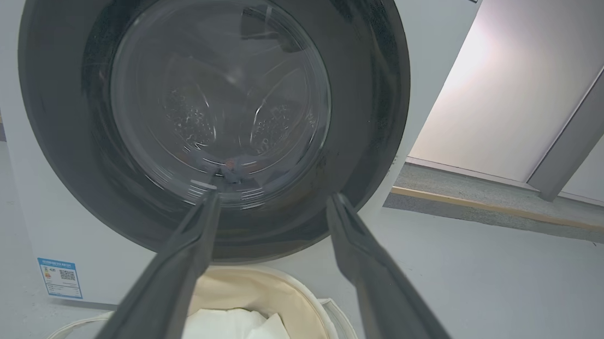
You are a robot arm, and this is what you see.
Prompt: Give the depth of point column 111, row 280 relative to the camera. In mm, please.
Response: 483 millimeters

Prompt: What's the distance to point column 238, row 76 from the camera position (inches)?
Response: 14.2 inches

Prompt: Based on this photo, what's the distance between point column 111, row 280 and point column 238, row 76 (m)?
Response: 0.461 meters

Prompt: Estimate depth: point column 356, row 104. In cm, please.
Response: 35.4 centimeters

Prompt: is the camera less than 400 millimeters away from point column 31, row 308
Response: no

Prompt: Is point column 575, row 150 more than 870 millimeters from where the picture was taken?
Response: yes

